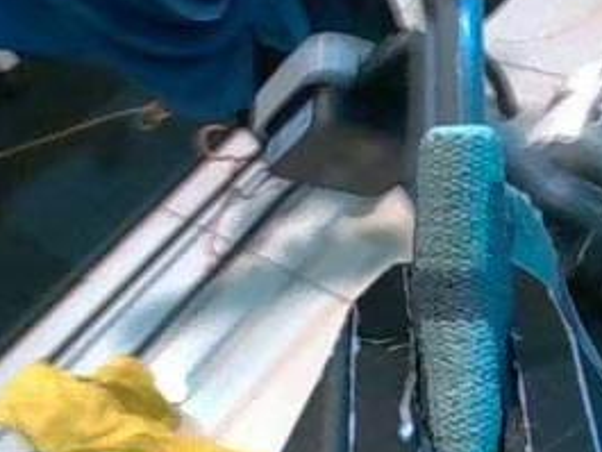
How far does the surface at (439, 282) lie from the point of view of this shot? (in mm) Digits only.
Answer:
78
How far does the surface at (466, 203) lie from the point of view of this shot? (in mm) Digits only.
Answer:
78
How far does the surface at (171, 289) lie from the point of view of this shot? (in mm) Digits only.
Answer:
1273
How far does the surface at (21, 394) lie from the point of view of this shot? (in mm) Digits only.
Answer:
1090
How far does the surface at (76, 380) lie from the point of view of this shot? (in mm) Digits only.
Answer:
1101
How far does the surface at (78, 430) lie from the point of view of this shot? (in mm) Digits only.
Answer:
1051
